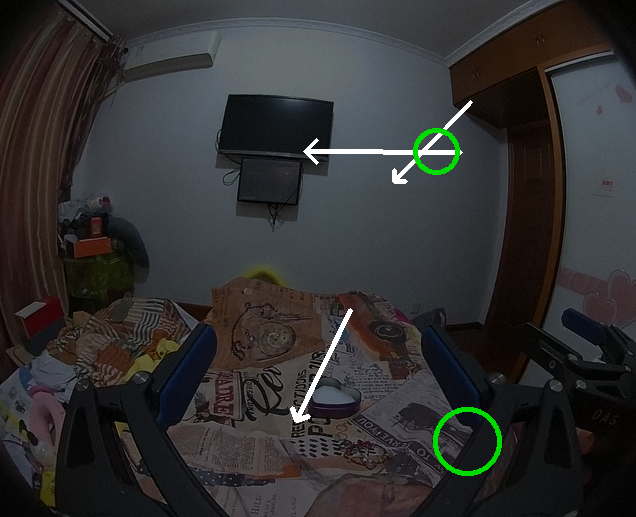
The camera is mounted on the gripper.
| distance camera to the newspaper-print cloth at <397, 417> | 1.2 ft. |
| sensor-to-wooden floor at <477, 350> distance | 5.5 ft. |
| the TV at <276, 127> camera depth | 4.7 ft. |
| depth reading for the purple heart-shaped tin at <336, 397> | 1.4 ft. |
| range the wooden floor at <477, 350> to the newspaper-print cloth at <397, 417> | 6.1 ft. |
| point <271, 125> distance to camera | 4.7 ft. |
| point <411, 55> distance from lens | 4.9 ft. |
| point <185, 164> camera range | 4.7 ft. |
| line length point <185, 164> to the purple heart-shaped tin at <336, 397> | 5.5 ft. |
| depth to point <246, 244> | 5.3 ft. |
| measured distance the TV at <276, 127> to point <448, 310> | 6.7 ft. |
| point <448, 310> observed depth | 6.5 ft. |
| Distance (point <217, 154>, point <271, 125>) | 1.4 ft. |
